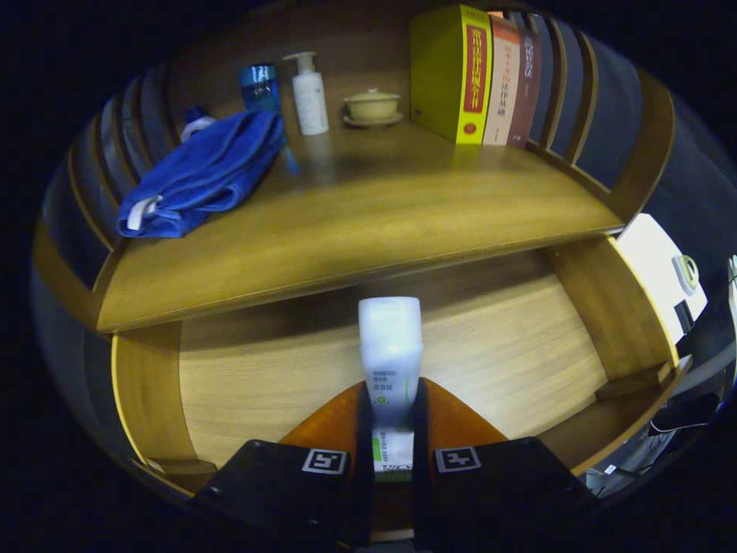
> Point <314, 117> — depth? Give it in cm. Digits only.
29.4
> Point <527, 346> — depth? Give it in cm. Digits only.
20.9
> Point <542, 190> — depth? Give it in cm. Digits only.
17.9
> Point <349, 151> — depth? Give it in cm. Digits only.
25.0
> Point <452, 420> — depth? Give it in cm. Digits only.
8.2
> Point <525, 161> — depth? Give it in cm. Digits only.
22.1
> depth of point <566, 338>
Give it in cm. Digits only.
20.6
> need distance point <525, 161> to point <542, 190>
Give it in cm. Digits only.
7.8
